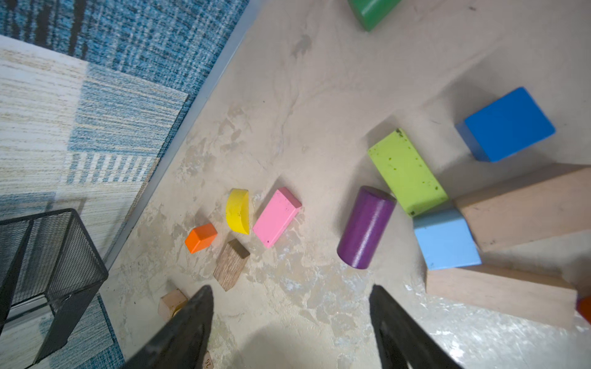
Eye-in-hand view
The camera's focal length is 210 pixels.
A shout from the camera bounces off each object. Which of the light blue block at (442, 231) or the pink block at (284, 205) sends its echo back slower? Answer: the pink block
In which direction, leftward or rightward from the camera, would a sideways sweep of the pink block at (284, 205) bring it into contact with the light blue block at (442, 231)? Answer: rightward
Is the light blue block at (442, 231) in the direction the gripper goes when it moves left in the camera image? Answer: no
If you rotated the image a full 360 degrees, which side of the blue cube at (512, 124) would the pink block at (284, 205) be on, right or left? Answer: left
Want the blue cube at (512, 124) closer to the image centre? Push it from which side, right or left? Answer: right
